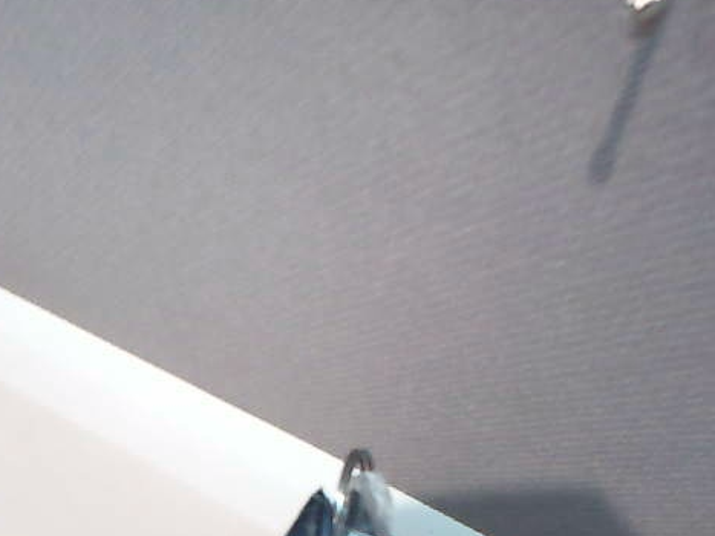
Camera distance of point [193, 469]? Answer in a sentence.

The distance from the camera to point [193, 469] is 10.7 inches.

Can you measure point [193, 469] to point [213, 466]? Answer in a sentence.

Measured point to point, point [193, 469] and point [213, 466] are 0.3 inches apart.

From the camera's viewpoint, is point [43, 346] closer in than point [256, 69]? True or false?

False

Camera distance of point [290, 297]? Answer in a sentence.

In this image, the depth of point [290, 297] is roughly 7.7 inches.

